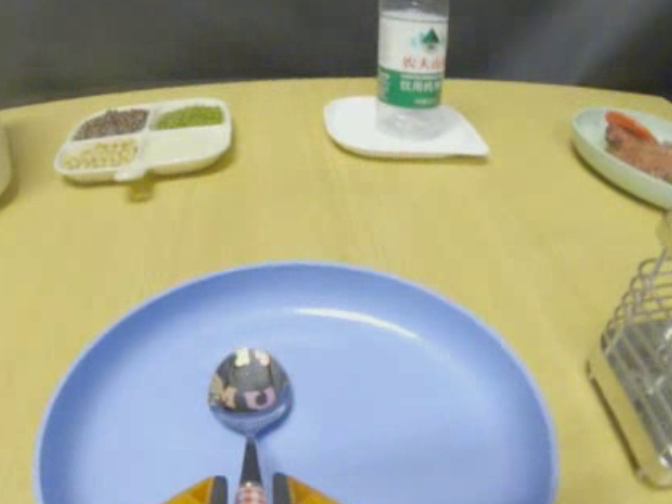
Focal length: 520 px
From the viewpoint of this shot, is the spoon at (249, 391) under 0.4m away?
Yes

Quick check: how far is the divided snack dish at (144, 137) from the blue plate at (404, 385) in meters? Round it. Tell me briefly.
The distance is about 0.34m.

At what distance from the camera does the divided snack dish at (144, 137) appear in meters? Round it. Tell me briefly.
Depth: 0.44m.

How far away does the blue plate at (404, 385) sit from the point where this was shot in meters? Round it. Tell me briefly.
Depth: 0.24m.

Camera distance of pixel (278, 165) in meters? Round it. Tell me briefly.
Its depth is about 0.44m.

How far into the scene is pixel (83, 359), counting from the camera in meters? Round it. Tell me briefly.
Around 0.21m.

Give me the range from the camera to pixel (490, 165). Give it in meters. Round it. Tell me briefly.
0.46m, roughly.

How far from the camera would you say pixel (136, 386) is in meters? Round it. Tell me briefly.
That's 0.22m.

